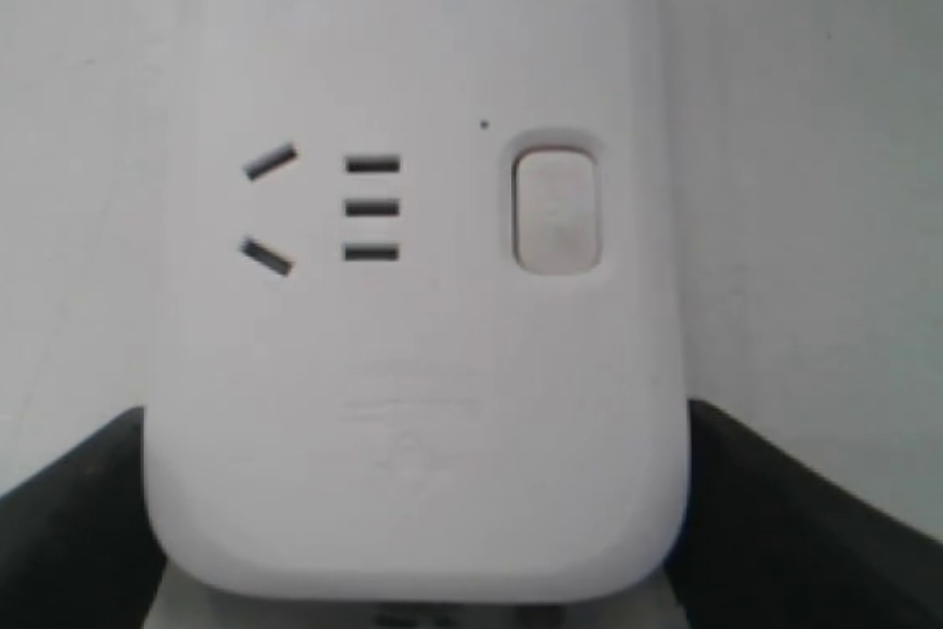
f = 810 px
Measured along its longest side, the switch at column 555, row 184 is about 1.7 centimetres.
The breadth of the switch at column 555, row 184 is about 1.1 centimetres.
